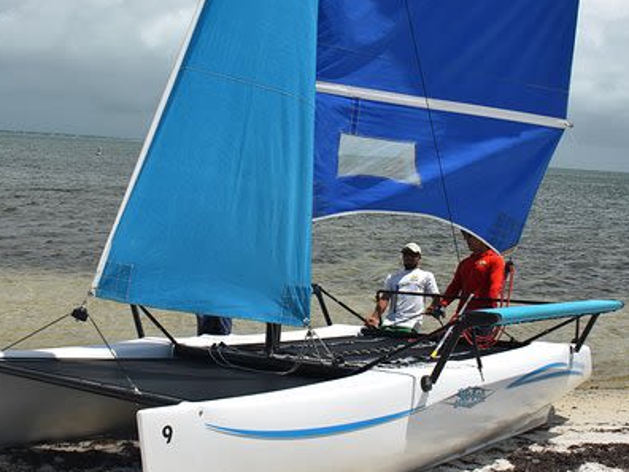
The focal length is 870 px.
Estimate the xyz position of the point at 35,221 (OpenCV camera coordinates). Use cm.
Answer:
(-717, -37, 2212)

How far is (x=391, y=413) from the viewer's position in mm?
4832

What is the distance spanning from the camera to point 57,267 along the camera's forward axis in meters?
14.8

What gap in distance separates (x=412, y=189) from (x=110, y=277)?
8.89 feet

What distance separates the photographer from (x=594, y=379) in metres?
9.33

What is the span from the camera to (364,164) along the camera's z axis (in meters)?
6.49

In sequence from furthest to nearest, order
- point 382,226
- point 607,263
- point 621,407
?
1. point 382,226
2. point 607,263
3. point 621,407

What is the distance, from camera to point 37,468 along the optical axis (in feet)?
16.6

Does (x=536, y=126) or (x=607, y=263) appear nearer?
(x=536, y=126)

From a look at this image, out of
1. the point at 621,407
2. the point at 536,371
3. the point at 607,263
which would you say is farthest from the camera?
the point at 607,263

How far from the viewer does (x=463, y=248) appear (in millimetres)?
24039

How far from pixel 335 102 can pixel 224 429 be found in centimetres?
306

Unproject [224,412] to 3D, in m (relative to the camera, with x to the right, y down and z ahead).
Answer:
(-0.42, 0.81, 4.05)

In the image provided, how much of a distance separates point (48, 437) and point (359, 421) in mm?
2105

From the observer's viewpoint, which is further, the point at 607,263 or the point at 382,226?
the point at 382,226

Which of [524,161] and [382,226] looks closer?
[524,161]

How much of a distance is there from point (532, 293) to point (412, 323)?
8.42 m

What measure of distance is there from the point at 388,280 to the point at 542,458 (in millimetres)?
2188

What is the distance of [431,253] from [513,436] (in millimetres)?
14974

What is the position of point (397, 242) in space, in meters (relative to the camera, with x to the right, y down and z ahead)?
(2.18, 0.16, 22.99)

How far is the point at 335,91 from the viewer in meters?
6.37

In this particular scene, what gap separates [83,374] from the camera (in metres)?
4.97

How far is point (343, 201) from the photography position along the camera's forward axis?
21.2ft
